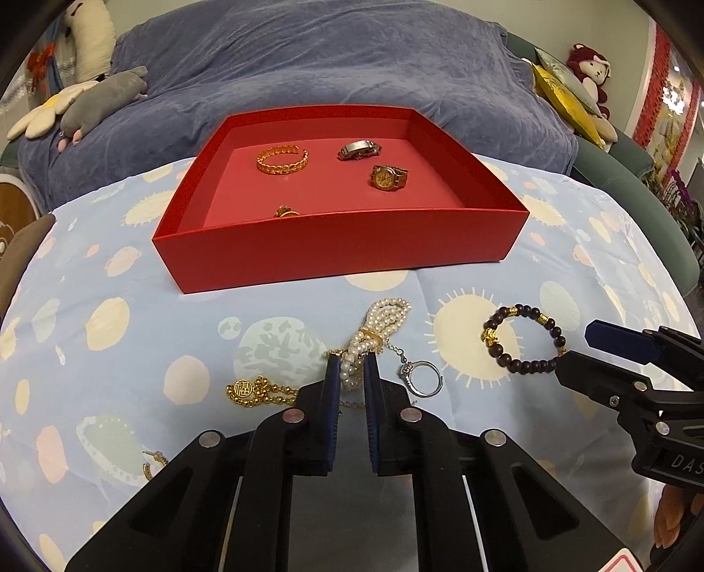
does the point at [400, 486] sit closer to the lens than the point at [271, 453] does
No.

Estimate the distance between the camera and the point at [209, 449]. Roughly is fine.
Approx. 59mm.

Tell me whether the point at [482, 194] is closer to the camera than the point at [280, 167].
Yes.

Which object has the greater depth, the point at [214, 263] or the point at [196, 145]?
The point at [196, 145].

what's the real distance the point at [209, 449] to the point at [196, 145]
Roughly is fine.
Approx. 786mm.

What's the spatial distance between the point at [271, 453] and the point at [280, 167]? Roughly is fine.
Approx. 253mm.

